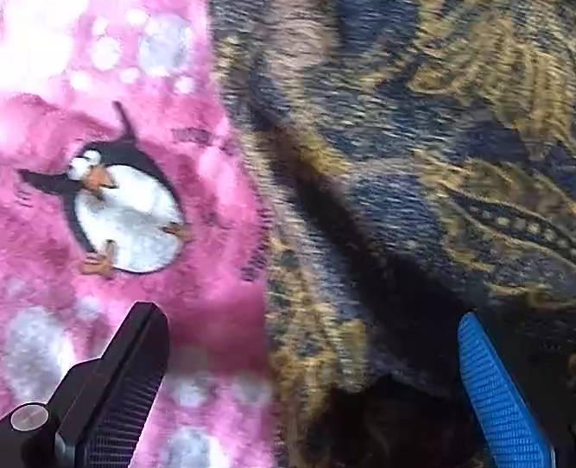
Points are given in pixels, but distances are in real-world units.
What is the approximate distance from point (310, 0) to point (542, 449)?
0.127 meters

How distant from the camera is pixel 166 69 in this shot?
0.159 m

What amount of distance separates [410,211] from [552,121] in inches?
1.95

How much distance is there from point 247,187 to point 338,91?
3.7cm

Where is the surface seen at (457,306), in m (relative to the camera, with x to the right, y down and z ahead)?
(0.040, 0.018, 0.123)

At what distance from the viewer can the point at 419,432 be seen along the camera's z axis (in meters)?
0.117

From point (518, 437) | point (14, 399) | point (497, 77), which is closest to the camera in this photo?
point (518, 437)

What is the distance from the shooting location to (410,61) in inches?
5.36

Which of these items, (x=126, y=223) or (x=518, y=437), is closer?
(x=518, y=437)

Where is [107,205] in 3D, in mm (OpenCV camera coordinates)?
(-50, -7, 141)

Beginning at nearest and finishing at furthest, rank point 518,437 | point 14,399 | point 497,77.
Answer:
point 518,437, point 14,399, point 497,77

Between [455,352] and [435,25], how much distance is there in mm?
88

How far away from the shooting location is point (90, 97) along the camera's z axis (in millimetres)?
157

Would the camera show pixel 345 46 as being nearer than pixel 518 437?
No

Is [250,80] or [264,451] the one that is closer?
[264,451]

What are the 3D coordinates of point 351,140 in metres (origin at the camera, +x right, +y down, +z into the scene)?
(0.017, -0.024, 0.137)

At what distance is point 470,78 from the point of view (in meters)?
0.133

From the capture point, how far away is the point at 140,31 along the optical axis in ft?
0.528

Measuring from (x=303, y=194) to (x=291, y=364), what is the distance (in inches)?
1.64

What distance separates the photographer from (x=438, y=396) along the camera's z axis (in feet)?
0.391

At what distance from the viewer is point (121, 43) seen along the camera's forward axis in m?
0.160

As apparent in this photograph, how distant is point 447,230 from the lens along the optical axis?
125 mm

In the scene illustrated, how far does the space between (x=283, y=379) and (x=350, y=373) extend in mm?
16
